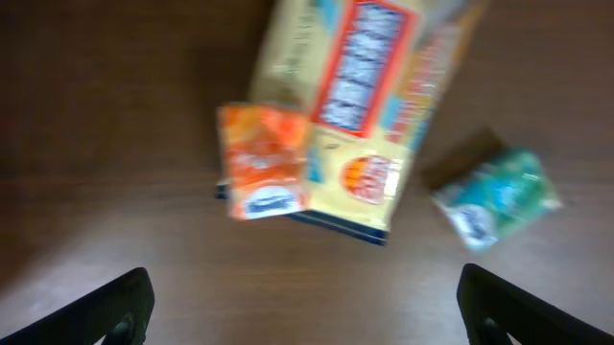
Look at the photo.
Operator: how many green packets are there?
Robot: There is one green packet.
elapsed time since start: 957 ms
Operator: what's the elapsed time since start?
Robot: It's 957 ms.
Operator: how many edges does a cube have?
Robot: 12 edges
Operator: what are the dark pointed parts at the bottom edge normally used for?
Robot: They're gripper fingers, used for grasping and holding objects.
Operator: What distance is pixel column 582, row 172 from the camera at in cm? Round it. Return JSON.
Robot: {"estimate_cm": 26}
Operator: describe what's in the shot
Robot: A blurry view of a large cream packet, a small orange packet and a small green packet on a brown surface, with dark gripper tips at the bottom corners.
